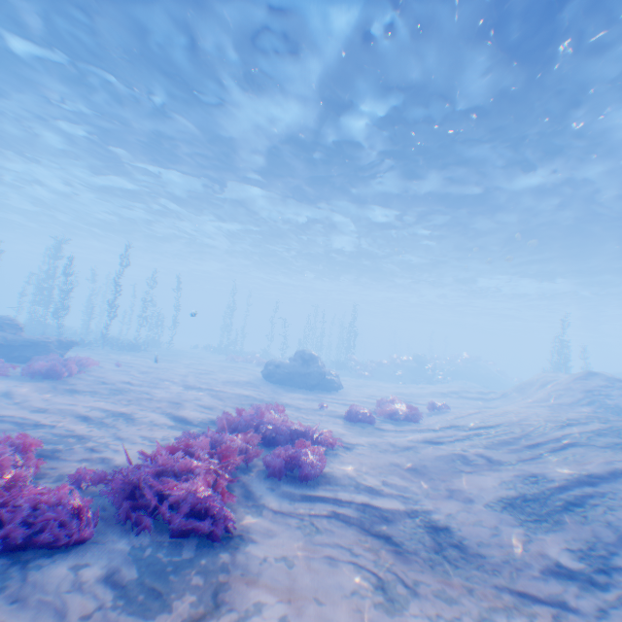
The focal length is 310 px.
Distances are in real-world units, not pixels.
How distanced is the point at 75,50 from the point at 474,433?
2001 cm

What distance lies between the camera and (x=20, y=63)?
13531mm

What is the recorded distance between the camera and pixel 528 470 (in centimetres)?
604

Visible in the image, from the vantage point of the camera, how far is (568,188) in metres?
16.4

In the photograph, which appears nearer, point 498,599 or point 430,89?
point 498,599

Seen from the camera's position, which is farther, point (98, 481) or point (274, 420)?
point (274, 420)

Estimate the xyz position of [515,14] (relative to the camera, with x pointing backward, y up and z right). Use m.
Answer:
(-8.88, 8.47, 5.84)

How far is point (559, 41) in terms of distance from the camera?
9.41m

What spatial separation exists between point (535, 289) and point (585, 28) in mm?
32688

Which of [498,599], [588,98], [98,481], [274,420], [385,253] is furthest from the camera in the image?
[385,253]

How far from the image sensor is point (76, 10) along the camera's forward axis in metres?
10.7

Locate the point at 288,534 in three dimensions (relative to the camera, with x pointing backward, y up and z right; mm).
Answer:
(-4215, -3023, -310)

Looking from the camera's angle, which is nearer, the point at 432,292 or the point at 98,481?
the point at 98,481

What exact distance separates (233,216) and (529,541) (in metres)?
27.7

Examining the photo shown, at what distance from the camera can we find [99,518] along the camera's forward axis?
11.9 feet

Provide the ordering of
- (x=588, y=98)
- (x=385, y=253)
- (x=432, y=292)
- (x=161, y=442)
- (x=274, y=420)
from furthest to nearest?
(x=432, y=292), (x=385, y=253), (x=588, y=98), (x=274, y=420), (x=161, y=442)

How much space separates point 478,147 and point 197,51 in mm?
12483

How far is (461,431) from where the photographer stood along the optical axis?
9.16 metres

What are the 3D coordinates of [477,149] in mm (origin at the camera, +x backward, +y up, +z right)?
(-14531, 7561, 7788)

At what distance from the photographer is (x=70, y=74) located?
13.7 m

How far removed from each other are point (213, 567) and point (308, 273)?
4264cm

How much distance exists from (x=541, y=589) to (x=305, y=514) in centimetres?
300

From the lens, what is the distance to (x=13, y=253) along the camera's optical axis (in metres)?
68.9
